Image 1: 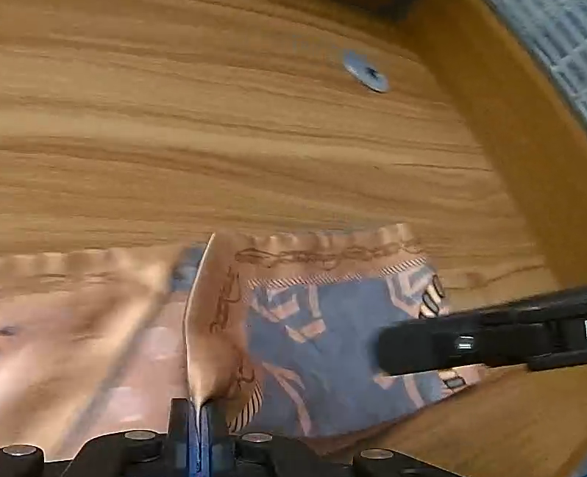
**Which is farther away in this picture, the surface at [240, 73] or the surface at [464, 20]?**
surface at [464, 20]

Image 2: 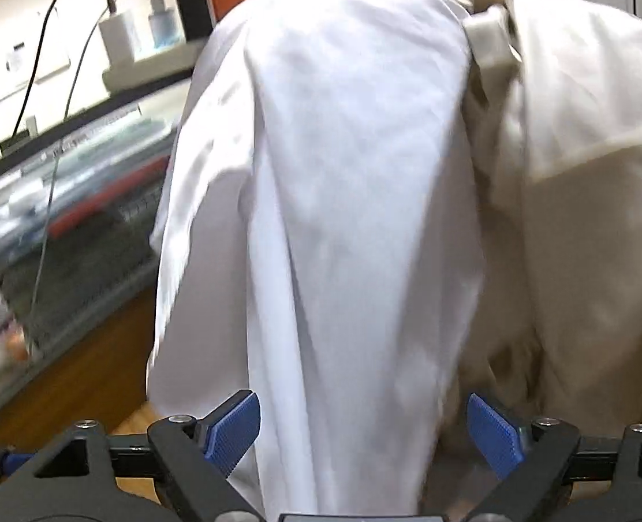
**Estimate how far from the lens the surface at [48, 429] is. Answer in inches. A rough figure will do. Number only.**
16

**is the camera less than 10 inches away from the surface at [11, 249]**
No

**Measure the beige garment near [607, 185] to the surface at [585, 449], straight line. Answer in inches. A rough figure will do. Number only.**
6

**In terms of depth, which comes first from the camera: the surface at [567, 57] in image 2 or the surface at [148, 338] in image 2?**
surface at [567, 57] in image 2

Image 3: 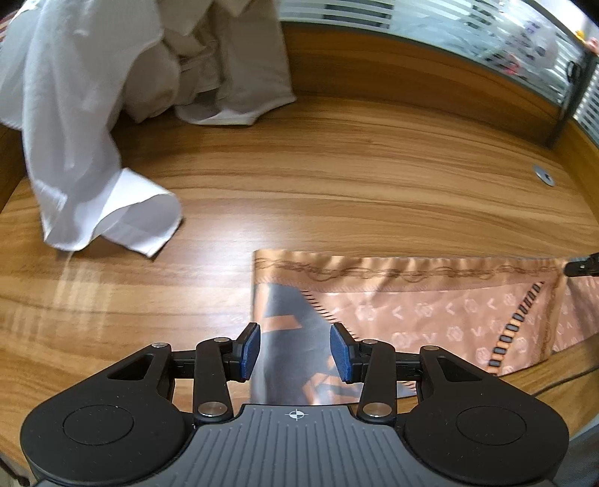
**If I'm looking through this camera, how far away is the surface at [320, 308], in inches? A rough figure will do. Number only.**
9

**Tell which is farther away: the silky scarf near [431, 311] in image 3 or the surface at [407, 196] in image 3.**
surface at [407, 196] in image 3

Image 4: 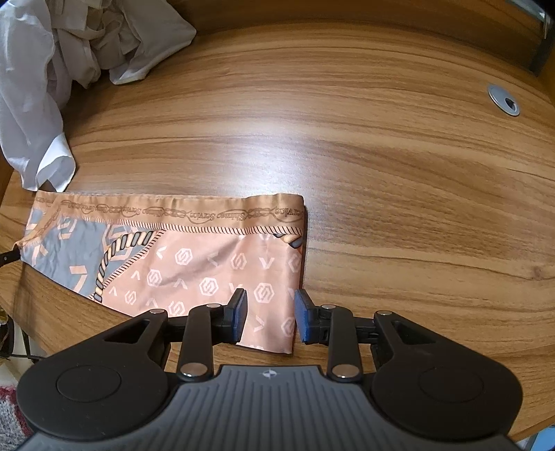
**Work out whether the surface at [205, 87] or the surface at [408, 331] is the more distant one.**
surface at [205, 87]

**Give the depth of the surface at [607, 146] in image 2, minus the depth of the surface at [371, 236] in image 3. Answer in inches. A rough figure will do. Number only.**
-4

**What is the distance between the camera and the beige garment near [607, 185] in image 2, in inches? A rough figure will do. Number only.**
6

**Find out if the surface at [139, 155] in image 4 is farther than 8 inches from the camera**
Yes

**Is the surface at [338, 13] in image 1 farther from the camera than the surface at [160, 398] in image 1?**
Yes

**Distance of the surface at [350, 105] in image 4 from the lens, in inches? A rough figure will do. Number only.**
11

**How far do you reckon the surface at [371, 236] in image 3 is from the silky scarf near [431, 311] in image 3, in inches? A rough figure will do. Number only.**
4

